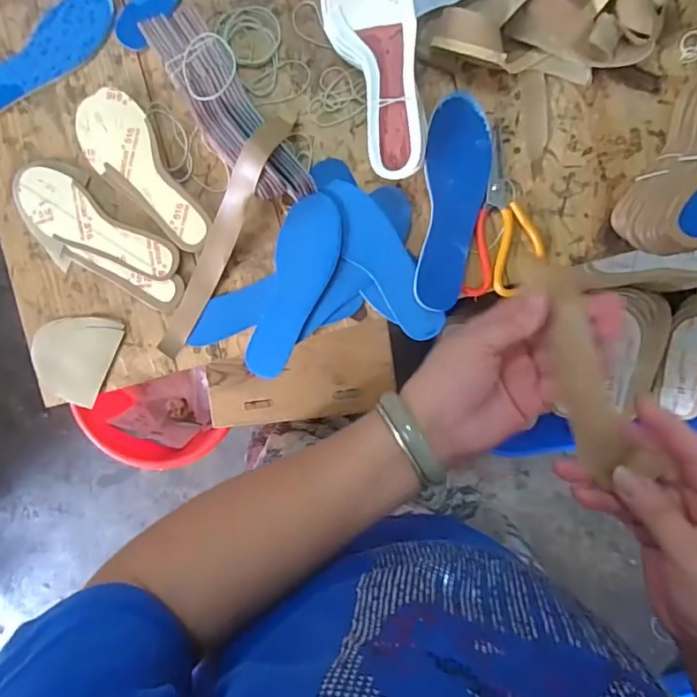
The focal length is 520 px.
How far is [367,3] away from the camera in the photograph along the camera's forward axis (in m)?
0.52

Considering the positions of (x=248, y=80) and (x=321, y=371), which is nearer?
(x=248, y=80)

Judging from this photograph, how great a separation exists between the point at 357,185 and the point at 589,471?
40.3 centimetres

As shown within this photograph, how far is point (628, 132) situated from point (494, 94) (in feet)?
0.51

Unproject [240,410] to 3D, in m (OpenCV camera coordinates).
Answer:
(-0.192, 0.107, 0.909)

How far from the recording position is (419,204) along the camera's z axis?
0.62 meters

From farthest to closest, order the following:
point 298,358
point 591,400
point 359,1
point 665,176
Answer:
point 298,358
point 665,176
point 359,1
point 591,400

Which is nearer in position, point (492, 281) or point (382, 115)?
point (382, 115)

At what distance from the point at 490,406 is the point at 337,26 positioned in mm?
427

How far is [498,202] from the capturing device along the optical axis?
0.61m

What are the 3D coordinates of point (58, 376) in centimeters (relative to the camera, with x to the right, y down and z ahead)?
(-38.1, 3.7, 64.8)

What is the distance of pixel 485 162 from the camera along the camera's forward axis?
1.952 feet

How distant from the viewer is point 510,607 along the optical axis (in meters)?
0.32

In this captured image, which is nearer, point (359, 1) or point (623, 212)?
point (359, 1)

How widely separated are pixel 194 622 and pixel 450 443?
0.19 m

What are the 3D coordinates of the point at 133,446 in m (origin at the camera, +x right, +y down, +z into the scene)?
(-0.450, 0.203, 1.057)

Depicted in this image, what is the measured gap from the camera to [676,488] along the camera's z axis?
1.134 ft

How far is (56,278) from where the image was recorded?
0.64 m

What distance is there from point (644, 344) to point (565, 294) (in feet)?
2.47

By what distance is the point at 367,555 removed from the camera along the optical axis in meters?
0.36

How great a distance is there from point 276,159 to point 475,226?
242mm

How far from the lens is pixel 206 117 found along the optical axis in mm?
540

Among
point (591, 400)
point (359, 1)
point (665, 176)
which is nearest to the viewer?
point (591, 400)
